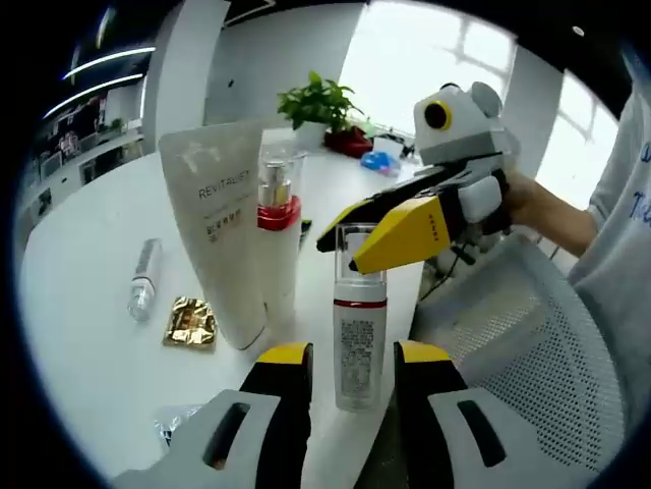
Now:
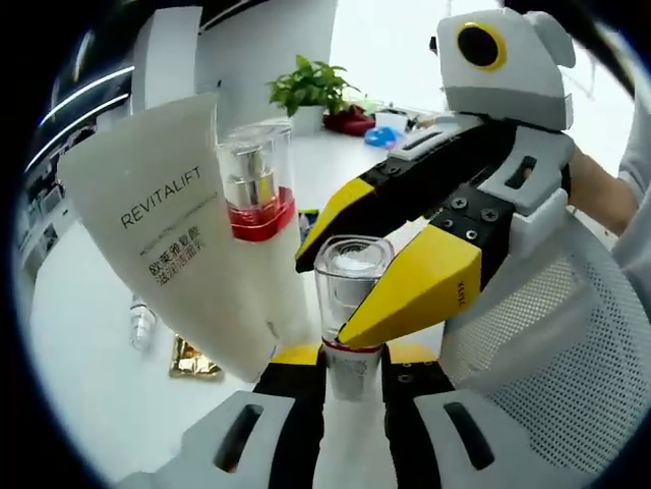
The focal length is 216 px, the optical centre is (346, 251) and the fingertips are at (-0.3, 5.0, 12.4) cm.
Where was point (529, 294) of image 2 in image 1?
[492, 309]
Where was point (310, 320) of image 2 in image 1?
[295, 309]
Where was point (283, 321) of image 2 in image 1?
[275, 305]
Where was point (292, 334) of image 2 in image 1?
[280, 318]
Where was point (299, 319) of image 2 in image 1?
[287, 305]
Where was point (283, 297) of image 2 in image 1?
[279, 283]
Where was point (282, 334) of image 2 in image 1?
[272, 317]
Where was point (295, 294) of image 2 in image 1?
[288, 282]
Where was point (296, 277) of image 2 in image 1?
[292, 267]
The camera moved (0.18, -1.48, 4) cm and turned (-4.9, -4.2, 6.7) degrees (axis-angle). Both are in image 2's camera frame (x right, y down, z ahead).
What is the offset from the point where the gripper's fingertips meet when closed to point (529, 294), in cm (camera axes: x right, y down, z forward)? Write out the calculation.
Match in image 1: (492, 309)
Lens distortion: too large to triangulate
Depth ≈ 14.0 cm
Right of the camera ≈ 16.5 cm
Down from the camera ≈ 3.9 cm
Offset = (right, down, depth) - fingertips = (16.5, 3.9, 14.0) - (-0.3, 5.0, 12.4) = (16.8, -1.1, 1.6) cm
If I closed now, would that point be between the fingertips? no
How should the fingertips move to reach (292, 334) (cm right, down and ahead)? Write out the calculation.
Match in image 1: (280, 318)
Lens distortion: small
With the camera's turn undone = (280, 318) rotated by (4.9, 4.2, -6.7) degrees = (305, 303)
Shift in y = 303 - 334 = -31 px
Pixels from centre = 303 - 251 = 52 px
Depth = (focal length × move down - pixels from centre × move ahead) / shift = (216 × (-1.48) - 52 × 4) / (-31) = (-319.68 - 208) / (-31) = -527.68 / (-31) = 17.0 cm
Right of the camera ≈ -4.6 cm
Down from the camera ≈ 7.1 cm
Offset = (right, down, depth) - fingertips = (-4.6, 7.1, 17.0) - (-0.3, 5.0, 12.4) = (-4.3, 2.1, 4.6) cm
If I closed now, would that point be between the fingertips? no
